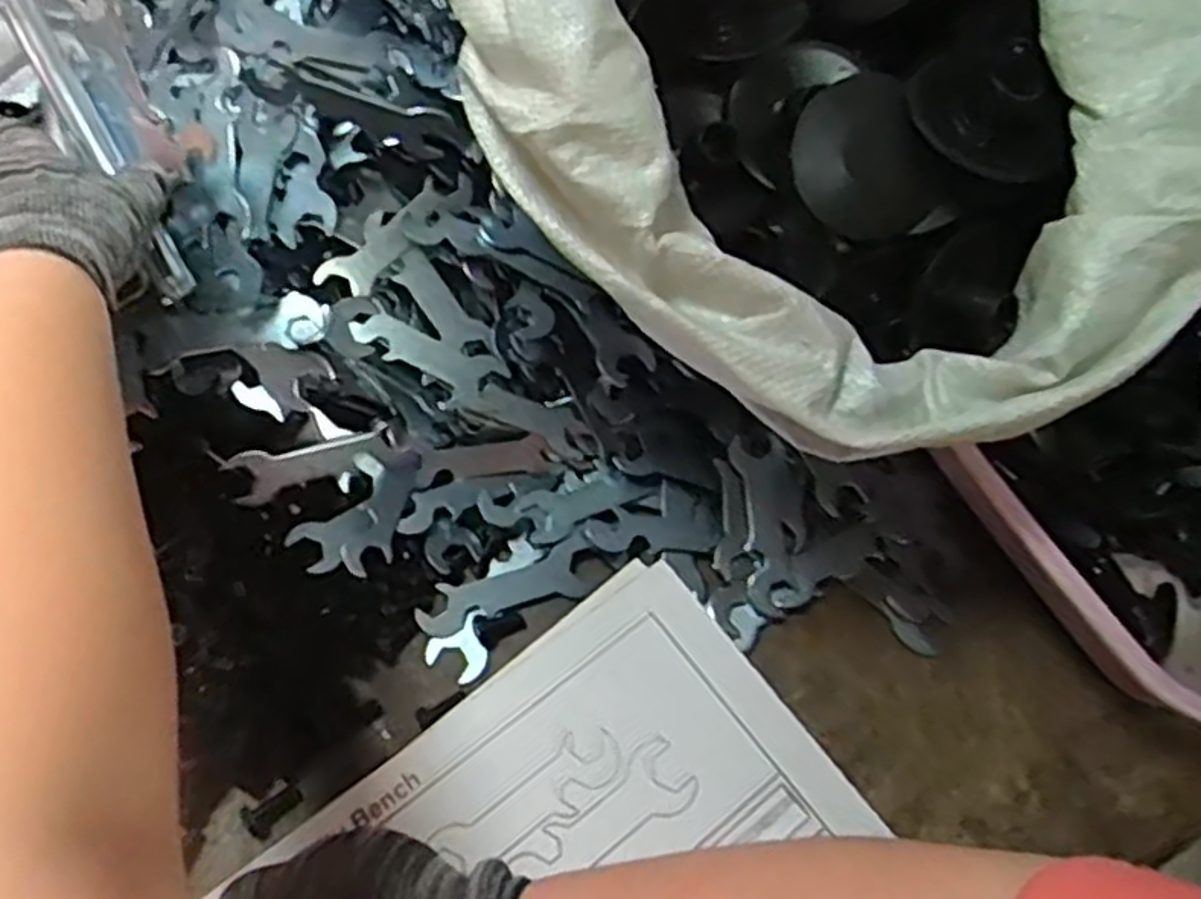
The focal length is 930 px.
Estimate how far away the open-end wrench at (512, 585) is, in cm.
47.0
